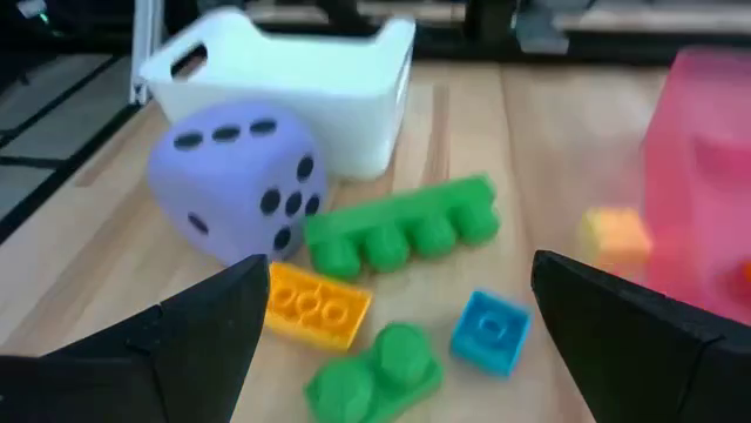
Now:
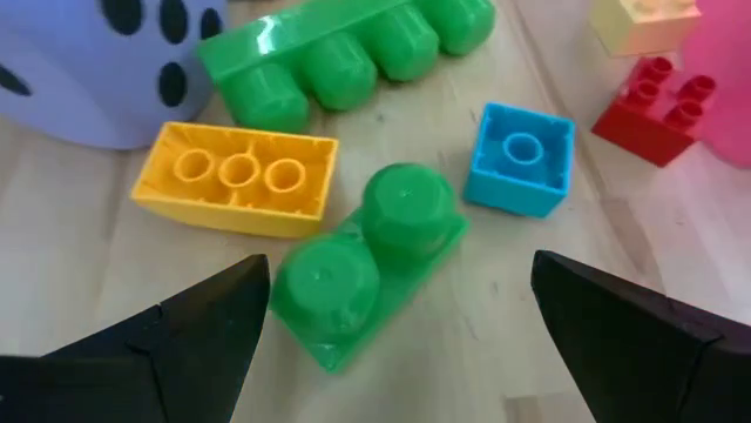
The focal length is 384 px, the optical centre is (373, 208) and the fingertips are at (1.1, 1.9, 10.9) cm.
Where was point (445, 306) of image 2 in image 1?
out of view
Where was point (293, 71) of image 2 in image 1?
[357, 244]
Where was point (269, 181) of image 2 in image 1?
[324, 313]
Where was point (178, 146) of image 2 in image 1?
[277, 279]
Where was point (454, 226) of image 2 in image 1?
[429, 372]
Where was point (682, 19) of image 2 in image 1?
[640, 251]
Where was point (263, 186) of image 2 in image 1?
[319, 315]
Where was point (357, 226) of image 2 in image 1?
[368, 357]
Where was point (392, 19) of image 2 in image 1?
[427, 222]
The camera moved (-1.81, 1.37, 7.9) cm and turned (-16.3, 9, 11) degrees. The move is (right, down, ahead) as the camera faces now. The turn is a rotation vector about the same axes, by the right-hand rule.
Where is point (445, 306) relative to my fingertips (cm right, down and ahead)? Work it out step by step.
In image 1: out of view, so can't triangulate
Estimated depth ≈ 13.0 cm
Right of the camera = (x - centre x) · depth / focal length = (445 - 373) · 13.0 / 384 = 2.4 cm
Down from the camera = (y - centre y) · depth / focal length = (306 - 208) · 13.0 / 384 = 3.3 cm
From the fingertips = (right, down, depth) - fingertips = (2.4, 3.3, 13.0) - (1.1, 1.9, 10.9) = (1.3, 1.4, 2.1) cm
If I closed now, would that point be between the fingertips? no
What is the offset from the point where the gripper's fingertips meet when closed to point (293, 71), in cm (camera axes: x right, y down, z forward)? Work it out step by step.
In image 1: (357, 244)
Lens distortion: small
Corrected for the turn = (357, 244) rotated by (16.3, -9, -11) degrees = (292, 142)
Disparity in y = 142 - 71 = 71 px
Pixels from centre = 142 - 208 = -66 px
Depth = (focal length · move down - pixels from centre · move ahead) / disparity = (384 · 1.37 - (-66) · 7.9) / 71 = (526.08 - (-521.4)) / 71 = 1047.48 / 71 = 14.8 cm
Right of the camera = (x - centre x) · depth / focal length = (293 - 373) · 14.8 / 384 = -3.1 cm
Down from the camera = (y - centre y) · depth / focal length = (71 - 208) · 14.8 / 384 = -5.3 cm
From the fingertips = (right, down, depth) - fingertips = (-3.1, -5.3, 14.8) - (1.1, 1.9, 10.9) = (-4.2, -7.2, 3.9) cm
If I closed now, would that point be between the fingertips? no
